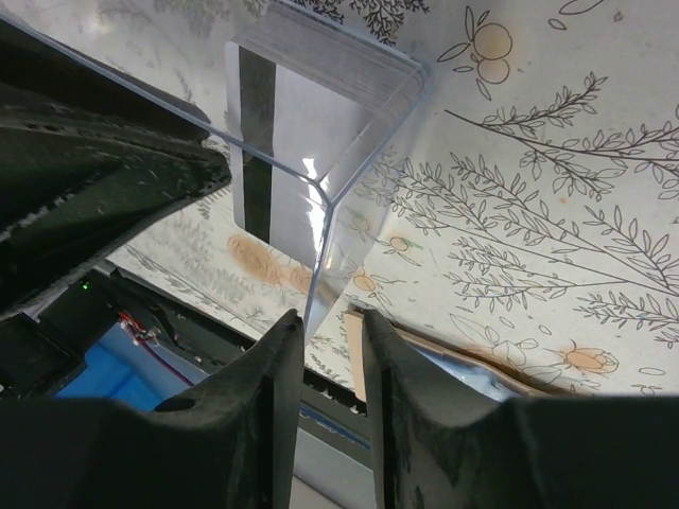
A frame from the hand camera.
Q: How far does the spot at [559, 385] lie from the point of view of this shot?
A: approximately 20.9 centimetres
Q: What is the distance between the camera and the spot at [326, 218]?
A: approximately 14.7 centimetres
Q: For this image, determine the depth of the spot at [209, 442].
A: approximately 4.5 centimetres
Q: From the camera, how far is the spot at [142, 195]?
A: approximately 14.1 centimetres
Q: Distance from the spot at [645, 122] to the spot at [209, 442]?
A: approximately 12.7 centimetres
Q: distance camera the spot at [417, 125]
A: approximately 15.3 centimetres
